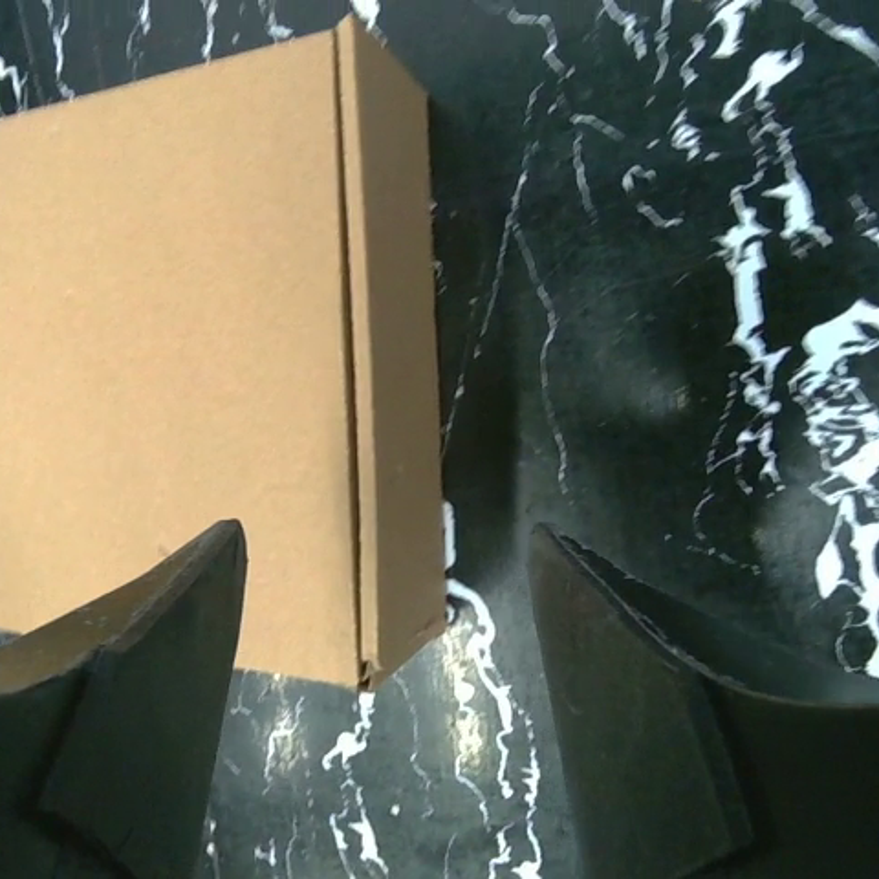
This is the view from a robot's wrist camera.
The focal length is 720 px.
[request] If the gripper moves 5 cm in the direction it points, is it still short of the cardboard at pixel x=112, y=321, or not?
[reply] Yes.
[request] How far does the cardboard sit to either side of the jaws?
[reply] About 9 cm to the left, I think.
